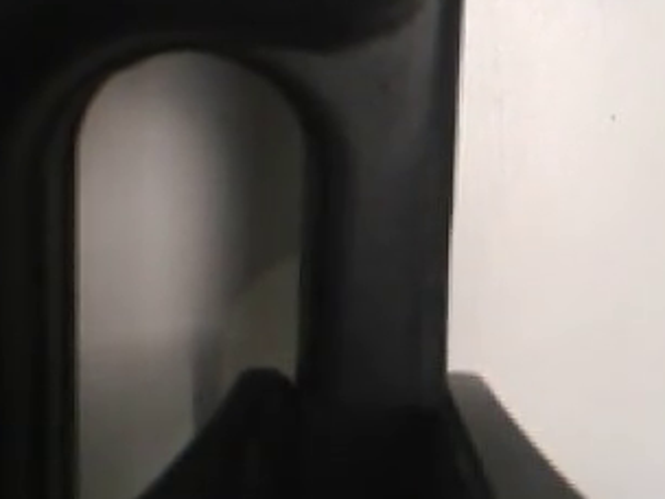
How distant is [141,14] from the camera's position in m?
0.092

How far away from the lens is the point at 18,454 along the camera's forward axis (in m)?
0.112

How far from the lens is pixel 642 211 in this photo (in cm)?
14.9

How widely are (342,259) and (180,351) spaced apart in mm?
49

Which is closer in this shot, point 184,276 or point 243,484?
point 243,484

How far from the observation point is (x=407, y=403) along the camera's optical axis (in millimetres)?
106

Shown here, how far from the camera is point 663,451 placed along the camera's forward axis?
0.157 metres

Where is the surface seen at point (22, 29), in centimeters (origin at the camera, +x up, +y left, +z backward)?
(1.9, 2.6, -9.2)

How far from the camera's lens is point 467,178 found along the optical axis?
14.5 centimetres

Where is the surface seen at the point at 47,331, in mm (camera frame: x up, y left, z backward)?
(-9, 31, -118)

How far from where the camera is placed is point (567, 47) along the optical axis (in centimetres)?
14.2

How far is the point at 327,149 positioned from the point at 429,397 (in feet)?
0.088

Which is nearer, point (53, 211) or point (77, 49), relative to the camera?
point (77, 49)

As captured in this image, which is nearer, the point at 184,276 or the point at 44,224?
the point at 44,224

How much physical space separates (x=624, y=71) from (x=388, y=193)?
2.22 inches

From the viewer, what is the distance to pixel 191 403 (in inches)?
5.79

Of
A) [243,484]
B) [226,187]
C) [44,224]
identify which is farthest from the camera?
[226,187]

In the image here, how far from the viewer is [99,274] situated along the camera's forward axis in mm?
142

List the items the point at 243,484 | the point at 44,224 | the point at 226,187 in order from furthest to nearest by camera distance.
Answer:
the point at 226,187 > the point at 44,224 > the point at 243,484

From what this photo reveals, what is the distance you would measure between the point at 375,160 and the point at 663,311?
68 mm

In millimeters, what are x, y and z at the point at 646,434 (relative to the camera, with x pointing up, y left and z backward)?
(-27, -45, -156)

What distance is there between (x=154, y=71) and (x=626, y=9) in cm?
6.3
